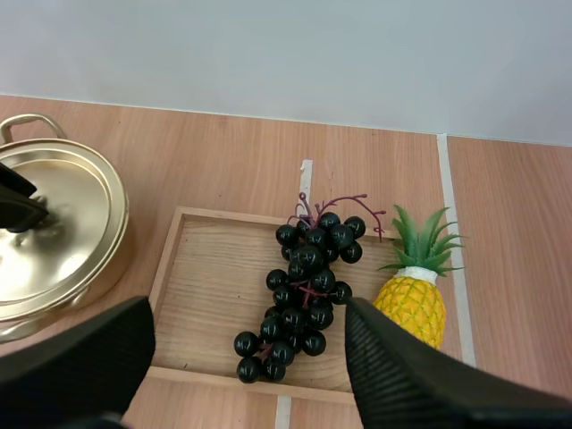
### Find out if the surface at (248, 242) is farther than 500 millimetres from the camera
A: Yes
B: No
B

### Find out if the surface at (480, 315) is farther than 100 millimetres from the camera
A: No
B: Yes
B

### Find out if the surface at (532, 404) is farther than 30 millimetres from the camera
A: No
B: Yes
B

